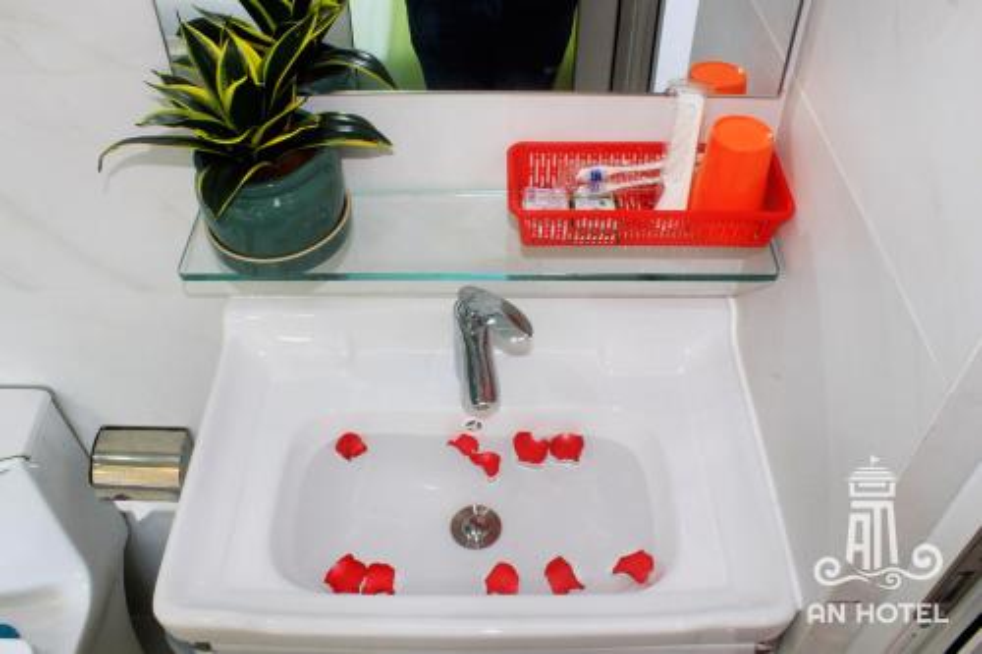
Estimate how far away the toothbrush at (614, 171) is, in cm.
105.4
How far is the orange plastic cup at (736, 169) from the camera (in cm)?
98.0
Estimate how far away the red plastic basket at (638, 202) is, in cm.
102.5
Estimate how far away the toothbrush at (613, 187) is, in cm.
105.3
